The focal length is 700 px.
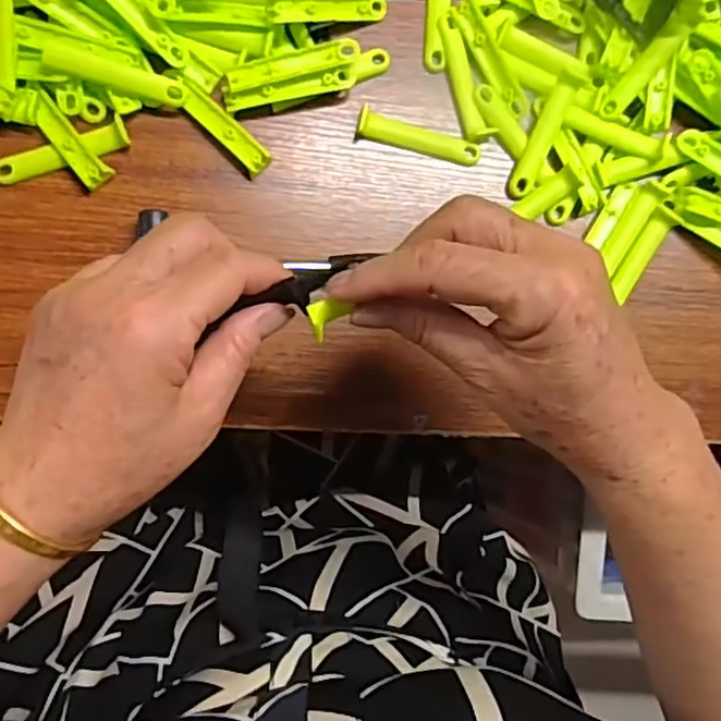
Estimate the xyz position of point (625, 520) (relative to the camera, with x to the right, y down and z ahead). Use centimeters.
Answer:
(11.3, 6.8, 30.2)

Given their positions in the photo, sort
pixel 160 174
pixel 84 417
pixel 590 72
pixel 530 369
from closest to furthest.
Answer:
pixel 84 417
pixel 530 369
pixel 160 174
pixel 590 72

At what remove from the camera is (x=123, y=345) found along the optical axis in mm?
245

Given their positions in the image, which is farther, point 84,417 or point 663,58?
point 663,58

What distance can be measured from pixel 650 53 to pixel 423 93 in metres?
0.14

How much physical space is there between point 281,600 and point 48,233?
0.25 meters

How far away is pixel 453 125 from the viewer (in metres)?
0.43

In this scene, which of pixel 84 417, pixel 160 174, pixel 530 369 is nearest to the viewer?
pixel 84 417

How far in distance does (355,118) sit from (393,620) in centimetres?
30.4

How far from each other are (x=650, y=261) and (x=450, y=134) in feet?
0.48

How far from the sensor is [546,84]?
427 mm

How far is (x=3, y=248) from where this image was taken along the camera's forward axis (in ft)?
1.24

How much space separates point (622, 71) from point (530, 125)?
6.0 cm

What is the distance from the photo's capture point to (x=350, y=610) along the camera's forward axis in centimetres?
41.7

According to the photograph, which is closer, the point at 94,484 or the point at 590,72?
the point at 94,484

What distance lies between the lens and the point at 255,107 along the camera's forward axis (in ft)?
1.32

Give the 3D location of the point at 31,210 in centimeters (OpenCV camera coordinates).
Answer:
(-18.5, -8.4, 38.5)

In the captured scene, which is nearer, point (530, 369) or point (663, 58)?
point (530, 369)

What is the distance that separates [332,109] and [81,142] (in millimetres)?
144

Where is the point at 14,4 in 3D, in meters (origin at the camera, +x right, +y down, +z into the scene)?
(-0.183, -0.188, 0.367)

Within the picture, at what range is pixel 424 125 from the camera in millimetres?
428

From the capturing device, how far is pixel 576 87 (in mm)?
428

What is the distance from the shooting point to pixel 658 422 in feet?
0.97
